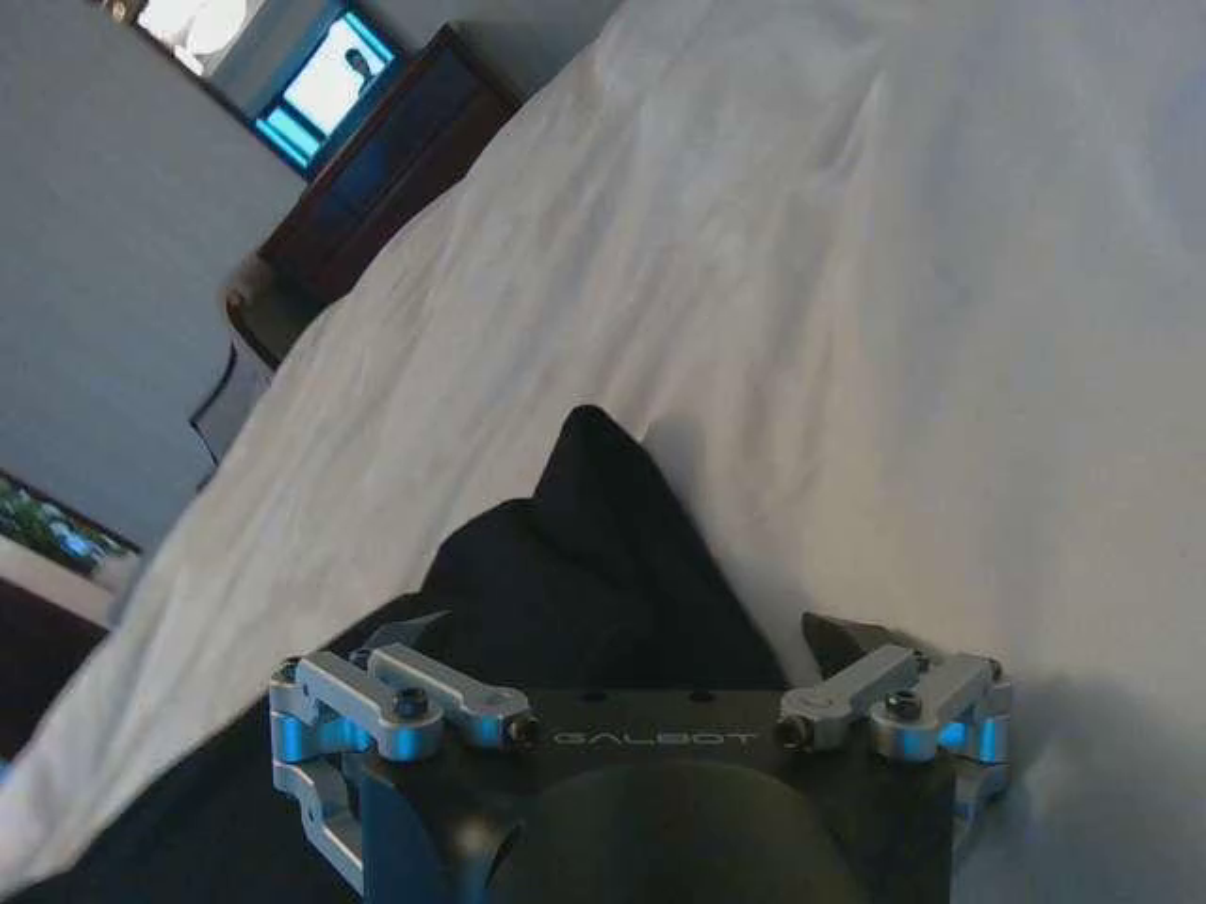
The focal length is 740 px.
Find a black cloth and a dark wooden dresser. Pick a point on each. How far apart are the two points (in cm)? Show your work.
Black cloth: at (585, 584), depth ≈ 23.9 cm
Dark wooden dresser: at (434, 121), depth ≈ 273.0 cm
Offset across the image ≈ 142.0 cm
Depth offset = 273.0 - 23.9 = 249.1 cm
Total distance = sqrt(offset across the image^2 + depth offset^2) = sqrt(142.0^2 + 249.1^2) = 286.7 cm
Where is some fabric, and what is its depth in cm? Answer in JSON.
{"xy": [863, 255], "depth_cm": 25.0}
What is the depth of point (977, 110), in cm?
24.2
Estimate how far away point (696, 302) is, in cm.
33.5
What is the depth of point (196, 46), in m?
2.928
